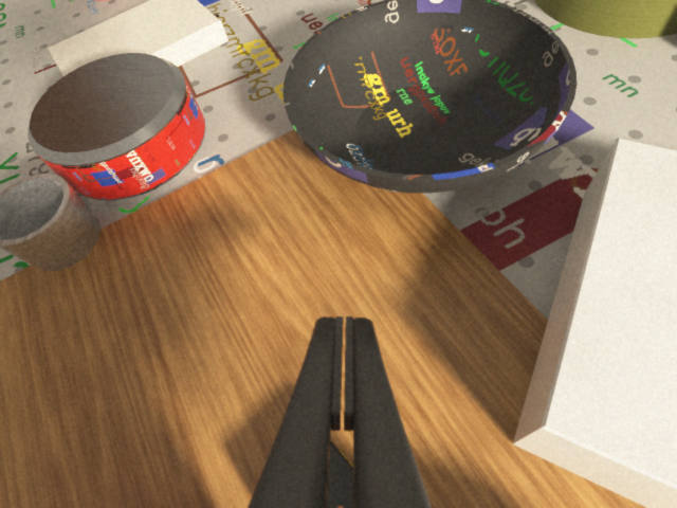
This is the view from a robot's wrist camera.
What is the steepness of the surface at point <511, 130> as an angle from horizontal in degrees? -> 36
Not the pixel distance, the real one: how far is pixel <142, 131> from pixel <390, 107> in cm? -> 12.8
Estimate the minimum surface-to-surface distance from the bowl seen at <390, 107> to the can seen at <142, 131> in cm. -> 5.6
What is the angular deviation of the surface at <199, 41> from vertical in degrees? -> 0
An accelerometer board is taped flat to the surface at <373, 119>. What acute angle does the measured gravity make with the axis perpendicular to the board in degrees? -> 0
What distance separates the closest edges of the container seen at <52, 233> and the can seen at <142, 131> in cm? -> 0.5
